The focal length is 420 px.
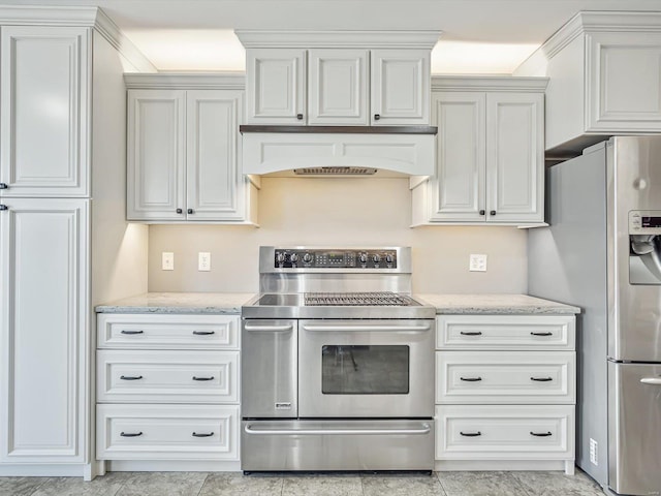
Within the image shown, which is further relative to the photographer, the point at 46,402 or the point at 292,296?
the point at 292,296

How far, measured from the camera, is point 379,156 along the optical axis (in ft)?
7.82

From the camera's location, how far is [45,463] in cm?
214

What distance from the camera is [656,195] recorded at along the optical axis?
6.49 feet

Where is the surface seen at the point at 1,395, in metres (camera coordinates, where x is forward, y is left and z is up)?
(2.12, 1.66, -0.74)

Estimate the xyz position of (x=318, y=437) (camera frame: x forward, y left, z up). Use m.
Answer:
(2.19, 0.06, -0.99)

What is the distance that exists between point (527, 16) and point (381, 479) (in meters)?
2.56

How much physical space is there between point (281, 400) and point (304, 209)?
1257 millimetres

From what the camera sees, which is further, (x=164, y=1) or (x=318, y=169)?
(x=318, y=169)

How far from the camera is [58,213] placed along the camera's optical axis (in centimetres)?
213

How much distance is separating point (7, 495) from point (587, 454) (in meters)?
2.91

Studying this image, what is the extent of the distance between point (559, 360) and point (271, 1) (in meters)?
2.39

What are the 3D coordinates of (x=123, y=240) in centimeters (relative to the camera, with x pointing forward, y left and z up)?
(251, 124, 5)

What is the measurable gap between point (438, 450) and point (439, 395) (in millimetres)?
289

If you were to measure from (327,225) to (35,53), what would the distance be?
1.85m

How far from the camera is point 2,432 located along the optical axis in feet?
6.94

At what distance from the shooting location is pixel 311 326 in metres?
2.19

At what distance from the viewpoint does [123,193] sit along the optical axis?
2.48 m

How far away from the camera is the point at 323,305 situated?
7.34 ft

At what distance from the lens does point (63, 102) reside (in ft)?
7.05

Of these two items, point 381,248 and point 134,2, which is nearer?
point 134,2
